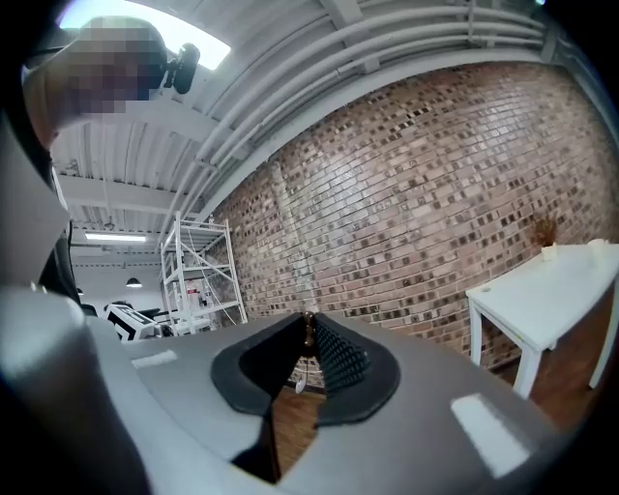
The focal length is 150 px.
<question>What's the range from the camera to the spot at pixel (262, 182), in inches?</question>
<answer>55.2in.</answer>
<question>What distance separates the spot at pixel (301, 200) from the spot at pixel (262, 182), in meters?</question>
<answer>0.566m.</answer>
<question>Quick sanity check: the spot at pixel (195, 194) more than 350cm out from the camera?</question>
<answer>No.</answer>
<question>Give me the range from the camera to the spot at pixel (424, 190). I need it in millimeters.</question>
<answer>713mm.</answer>
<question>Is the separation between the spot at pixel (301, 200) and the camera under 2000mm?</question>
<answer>Yes.</answer>
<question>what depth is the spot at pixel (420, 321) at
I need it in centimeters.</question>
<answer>69.4cm.</answer>
